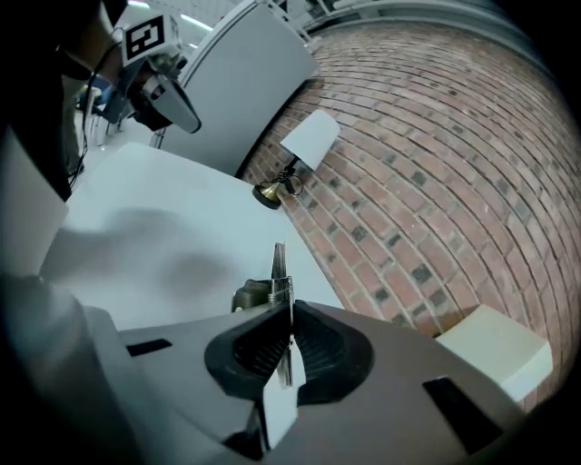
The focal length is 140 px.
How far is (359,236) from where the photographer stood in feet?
1.247

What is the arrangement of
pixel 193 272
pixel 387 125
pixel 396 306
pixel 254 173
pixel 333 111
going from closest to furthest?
pixel 193 272 → pixel 396 306 → pixel 387 125 → pixel 333 111 → pixel 254 173

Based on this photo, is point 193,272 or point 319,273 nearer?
point 193,272

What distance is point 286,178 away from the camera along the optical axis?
494 millimetres

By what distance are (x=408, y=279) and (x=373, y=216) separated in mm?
195

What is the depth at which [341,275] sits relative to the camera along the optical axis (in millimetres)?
398

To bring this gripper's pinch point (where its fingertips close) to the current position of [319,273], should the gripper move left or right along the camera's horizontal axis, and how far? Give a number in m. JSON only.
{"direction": "right", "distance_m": 0.093}

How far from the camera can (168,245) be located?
17.2 cm

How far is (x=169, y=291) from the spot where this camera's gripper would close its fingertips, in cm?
15.6

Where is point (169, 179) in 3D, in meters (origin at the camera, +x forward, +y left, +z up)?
(0.257, 0.301, 0.129)

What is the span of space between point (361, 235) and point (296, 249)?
20.3 centimetres

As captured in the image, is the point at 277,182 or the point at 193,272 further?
the point at 277,182

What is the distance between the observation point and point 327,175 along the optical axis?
1.575ft

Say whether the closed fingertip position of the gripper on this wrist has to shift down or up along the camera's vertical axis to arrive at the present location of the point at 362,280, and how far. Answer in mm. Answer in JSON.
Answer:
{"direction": "down", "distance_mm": 85}

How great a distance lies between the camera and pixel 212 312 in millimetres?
156

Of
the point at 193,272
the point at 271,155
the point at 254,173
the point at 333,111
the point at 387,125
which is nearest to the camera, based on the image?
the point at 193,272

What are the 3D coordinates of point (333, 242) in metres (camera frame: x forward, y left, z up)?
(0.433, -0.136, -0.033)

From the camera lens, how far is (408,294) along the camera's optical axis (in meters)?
0.270

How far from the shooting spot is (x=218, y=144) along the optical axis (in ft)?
2.185

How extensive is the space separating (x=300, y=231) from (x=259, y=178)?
0.468 m

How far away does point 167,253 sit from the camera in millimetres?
163

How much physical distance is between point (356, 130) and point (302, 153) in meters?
0.246

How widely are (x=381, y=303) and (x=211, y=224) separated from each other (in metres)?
0.467

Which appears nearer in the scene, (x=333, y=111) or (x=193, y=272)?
(x=193, y=272)

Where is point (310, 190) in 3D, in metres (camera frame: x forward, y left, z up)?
(0.523, -0.072, 0.164)

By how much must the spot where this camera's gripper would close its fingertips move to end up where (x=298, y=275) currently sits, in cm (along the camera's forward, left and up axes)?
(23.6, -2.3, -5.9)

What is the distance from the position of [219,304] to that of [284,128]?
0.891 metres
